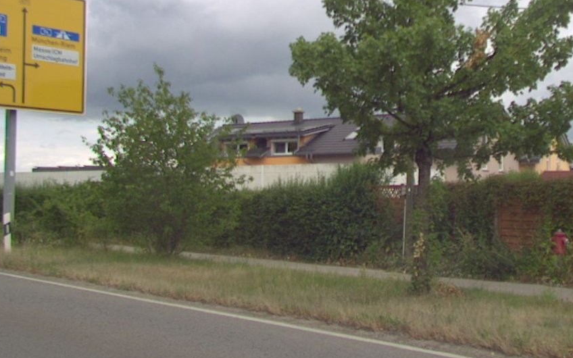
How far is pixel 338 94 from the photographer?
359 inches

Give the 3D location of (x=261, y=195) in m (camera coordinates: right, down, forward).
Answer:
(-0.67, 0.46, 19.15)

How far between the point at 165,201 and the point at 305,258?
5.32 metres

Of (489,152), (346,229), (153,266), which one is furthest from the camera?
(346,229)

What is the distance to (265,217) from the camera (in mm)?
18986

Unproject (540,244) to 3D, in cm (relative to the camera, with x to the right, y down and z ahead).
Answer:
(535, 134, 1377)

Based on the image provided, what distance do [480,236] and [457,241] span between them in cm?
74

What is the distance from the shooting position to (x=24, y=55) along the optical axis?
20451 millimetres

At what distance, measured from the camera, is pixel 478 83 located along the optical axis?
9662 millimetres

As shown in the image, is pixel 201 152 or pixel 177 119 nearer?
pixel 177 119

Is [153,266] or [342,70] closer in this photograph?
[342,70]

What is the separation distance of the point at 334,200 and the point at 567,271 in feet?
20.3

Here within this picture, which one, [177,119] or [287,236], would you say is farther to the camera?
[287,236]

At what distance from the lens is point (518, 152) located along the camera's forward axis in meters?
9.90

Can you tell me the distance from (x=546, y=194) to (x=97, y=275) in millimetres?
9047

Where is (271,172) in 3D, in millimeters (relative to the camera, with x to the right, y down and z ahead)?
(-411, -192, 20045)

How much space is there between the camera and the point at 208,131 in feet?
47.3

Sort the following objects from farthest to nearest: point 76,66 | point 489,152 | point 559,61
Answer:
point 76,66 → point 489,152 → point 559,61

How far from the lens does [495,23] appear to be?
395 inches

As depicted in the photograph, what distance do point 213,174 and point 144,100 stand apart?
2.53 metres

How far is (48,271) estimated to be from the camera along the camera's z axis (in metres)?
12.6

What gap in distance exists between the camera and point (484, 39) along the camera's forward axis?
8.94 metres

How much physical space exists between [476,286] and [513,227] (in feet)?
9.30
